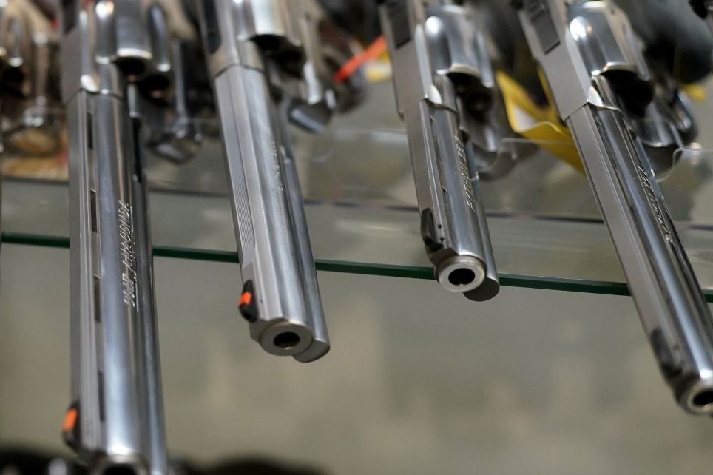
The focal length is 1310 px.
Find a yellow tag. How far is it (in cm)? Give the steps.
Location: (537, 123)
Edges: (496, 72), (583, 172)
Size in pixels = sqrt((583 - 496)**2 + (172 - 72)**2) = 133 px
Real size ~ 6.3 cm
Depth = focal length * real size / size in pixels = 1310 * 6.3 / 133 = 62.1 cm
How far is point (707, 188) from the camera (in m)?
0.61
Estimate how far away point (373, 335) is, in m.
0.83
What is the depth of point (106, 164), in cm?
56.8
